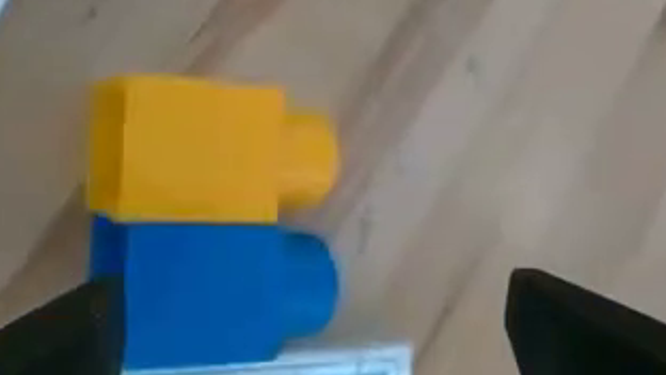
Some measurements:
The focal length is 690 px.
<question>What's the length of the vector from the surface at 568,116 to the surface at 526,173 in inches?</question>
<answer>1.1</answer>
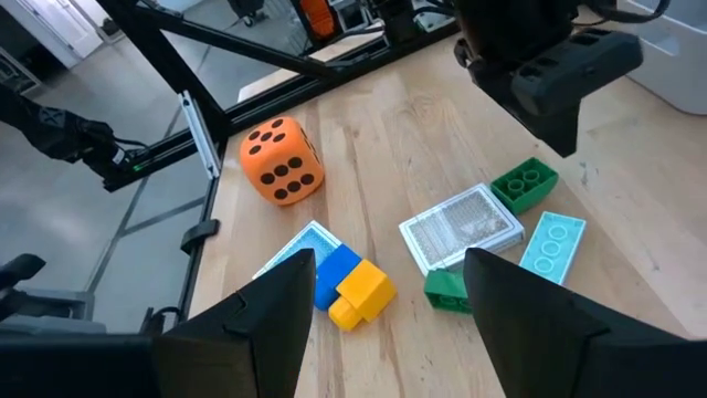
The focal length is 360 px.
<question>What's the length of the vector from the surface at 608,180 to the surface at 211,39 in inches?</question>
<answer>21.4</answer>
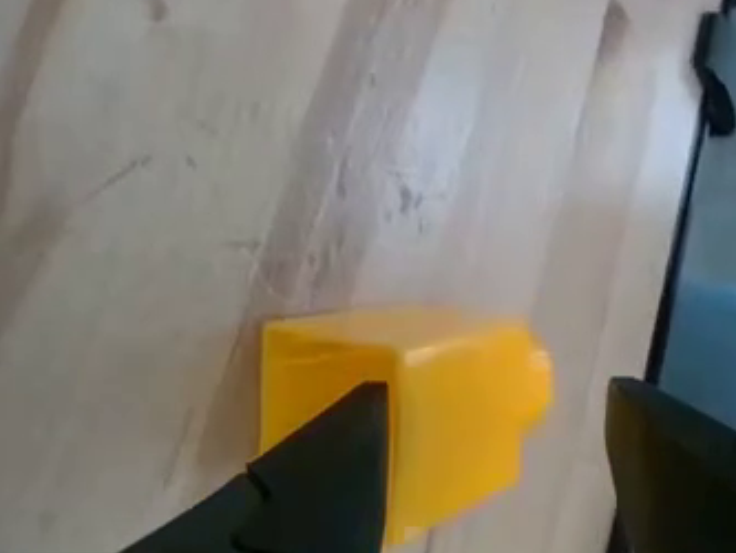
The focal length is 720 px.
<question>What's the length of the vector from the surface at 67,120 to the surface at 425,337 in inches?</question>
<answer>2.3</answer>
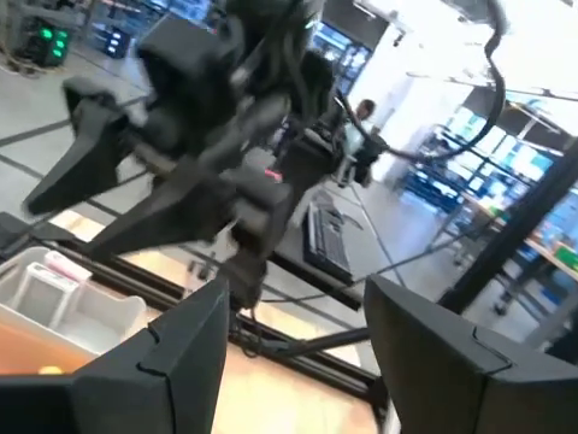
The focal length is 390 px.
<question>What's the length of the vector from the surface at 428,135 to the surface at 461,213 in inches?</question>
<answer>43.8</answer>
